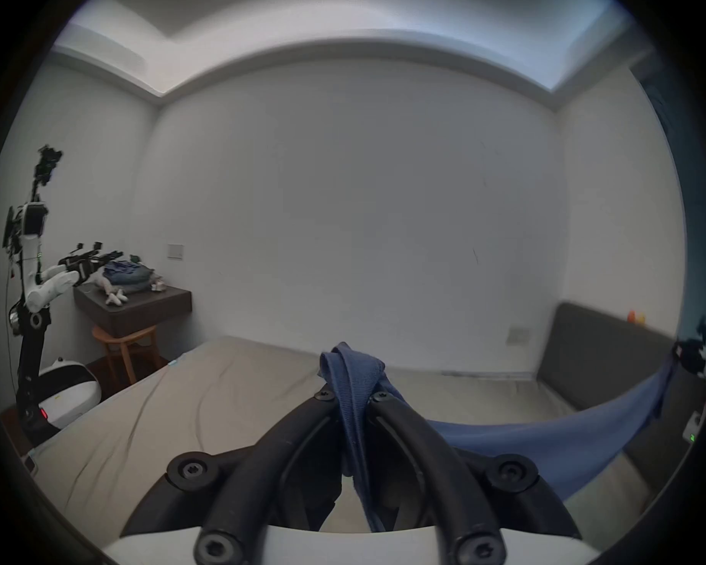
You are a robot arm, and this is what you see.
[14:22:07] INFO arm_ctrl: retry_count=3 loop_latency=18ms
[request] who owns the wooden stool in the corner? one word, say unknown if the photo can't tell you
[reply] Unknown
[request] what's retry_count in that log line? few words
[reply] retry_count is 3
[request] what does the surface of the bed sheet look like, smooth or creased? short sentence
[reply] The sheet has visible creases and wrinkles, especially on the left side.
[request] Please report the distance between the lens and the blue fabric at (x=353, y=389).
[reply] ~98 mm.
[request] How far from the camera would you say the spot at pixel (x=296, y=292) is?
[reply] ~1045 mm.
[request] In three-dimensional space, how far apart are the spot at pixel (x=204, y=257) and the blue fabric at (x=353, y=389)?
[reply] ~1306 mm.
[request] If I'm looking through this camera, how far away is the spot at pixel (x=244, y=256)?
[reply] ~1044 mm.
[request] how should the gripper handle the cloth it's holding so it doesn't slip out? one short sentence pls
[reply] Keep the jaws closed firmly on the bunched cloth and move slowly without yanking it taut.
